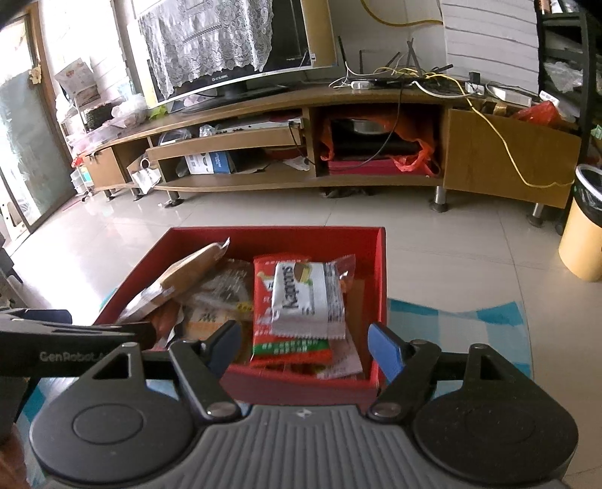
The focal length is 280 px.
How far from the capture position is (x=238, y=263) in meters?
0.347

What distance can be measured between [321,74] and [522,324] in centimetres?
111.0

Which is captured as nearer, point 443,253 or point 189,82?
point 443,253

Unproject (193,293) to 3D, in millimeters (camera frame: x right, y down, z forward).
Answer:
(-112, 33, 273)

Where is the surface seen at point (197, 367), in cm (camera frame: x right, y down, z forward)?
(-3.1, 3.1, 7.5)

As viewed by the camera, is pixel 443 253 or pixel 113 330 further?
pixel 443 253

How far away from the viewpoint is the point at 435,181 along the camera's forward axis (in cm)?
75.0

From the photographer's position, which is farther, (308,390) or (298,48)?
(298,48)

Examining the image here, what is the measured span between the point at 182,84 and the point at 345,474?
4.272 ft

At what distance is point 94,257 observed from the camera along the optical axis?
1.033 metres

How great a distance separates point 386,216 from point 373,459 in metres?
0.882

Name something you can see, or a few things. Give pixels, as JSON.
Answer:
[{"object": "yellow bin", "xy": [583, 233]}, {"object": "red box", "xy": [378, 301]}, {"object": "red snack bag", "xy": [263, 301]}]

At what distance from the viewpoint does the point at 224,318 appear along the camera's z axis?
0.842 feet

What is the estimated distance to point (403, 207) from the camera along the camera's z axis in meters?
0.884

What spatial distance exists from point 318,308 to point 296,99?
709 millimetres

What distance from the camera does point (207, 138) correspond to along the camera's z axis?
84.9cm

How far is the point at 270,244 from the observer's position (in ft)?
1.111

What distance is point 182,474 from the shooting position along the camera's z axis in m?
0.035
